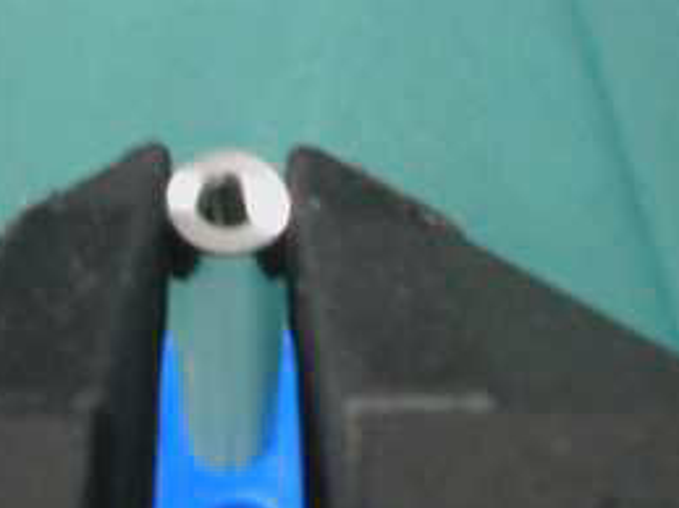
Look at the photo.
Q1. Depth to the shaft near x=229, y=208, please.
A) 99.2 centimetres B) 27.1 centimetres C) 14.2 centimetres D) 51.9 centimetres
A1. C

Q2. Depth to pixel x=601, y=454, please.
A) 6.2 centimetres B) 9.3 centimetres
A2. B

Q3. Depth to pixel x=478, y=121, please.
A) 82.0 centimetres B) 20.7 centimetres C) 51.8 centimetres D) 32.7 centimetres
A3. D

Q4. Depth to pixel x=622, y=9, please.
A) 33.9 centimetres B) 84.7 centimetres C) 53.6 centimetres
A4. A

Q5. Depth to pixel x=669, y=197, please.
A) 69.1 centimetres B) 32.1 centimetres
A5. B

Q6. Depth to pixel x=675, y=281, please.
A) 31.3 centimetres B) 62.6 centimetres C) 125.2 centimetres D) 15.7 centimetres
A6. A

